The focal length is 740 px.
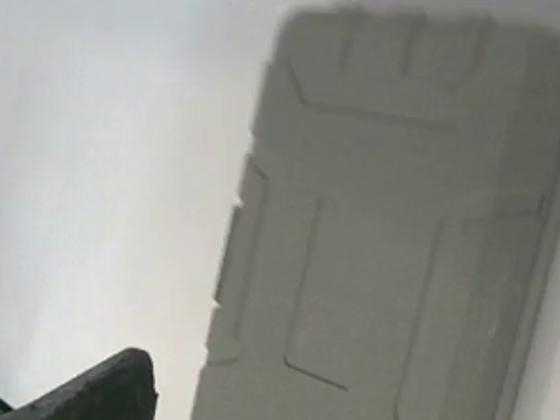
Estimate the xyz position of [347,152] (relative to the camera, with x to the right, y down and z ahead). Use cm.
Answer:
(2.5, -2.1, 26.9)

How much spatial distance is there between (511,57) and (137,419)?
16.8 centimetres

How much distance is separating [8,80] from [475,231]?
36.3cm

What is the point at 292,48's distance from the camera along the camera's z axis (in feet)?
0.978

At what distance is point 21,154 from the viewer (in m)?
0.480

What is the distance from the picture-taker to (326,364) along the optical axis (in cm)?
26.0

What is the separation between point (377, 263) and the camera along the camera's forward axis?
0.830 feet

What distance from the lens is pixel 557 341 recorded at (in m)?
0.255

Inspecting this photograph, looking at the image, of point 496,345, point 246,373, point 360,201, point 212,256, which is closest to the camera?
point 496,345

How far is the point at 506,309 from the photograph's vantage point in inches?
9.04

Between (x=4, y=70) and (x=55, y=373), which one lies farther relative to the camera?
(x=4, y=70)

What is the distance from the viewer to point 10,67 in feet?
1.633

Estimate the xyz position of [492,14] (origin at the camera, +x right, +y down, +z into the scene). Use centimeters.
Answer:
(8.4, -7.7, 29.0)

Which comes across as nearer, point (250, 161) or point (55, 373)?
point (250, 161)

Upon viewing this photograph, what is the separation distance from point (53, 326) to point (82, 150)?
10.3 centimetres

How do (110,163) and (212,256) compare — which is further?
(110,163)

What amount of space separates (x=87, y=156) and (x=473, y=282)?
273 millimetres

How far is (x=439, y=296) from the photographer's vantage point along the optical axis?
237 millimetres

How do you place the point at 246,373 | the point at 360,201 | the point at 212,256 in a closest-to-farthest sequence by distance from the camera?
the point at 360,201 → the point at 246,373 → the point at 212,256

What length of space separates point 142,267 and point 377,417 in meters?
0.191

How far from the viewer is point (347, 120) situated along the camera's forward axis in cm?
27.1

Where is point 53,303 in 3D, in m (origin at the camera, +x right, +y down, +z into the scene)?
(-0.130, 0.055, 0.444)
